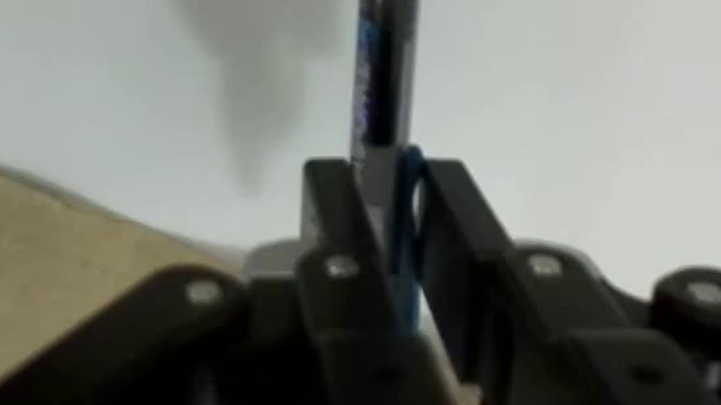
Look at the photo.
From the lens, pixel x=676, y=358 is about 0.109 meters away.
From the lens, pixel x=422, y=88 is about 0.206 meters away.
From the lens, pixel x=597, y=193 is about 0.220 meters away.
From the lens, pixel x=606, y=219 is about 0.222 meters away.
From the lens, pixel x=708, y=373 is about 0.124 meters away.
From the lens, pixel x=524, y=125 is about 0.212 meters away.
